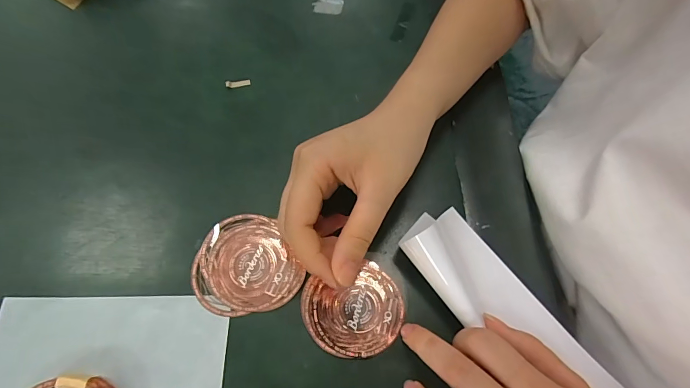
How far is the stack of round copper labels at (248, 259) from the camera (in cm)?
26.6
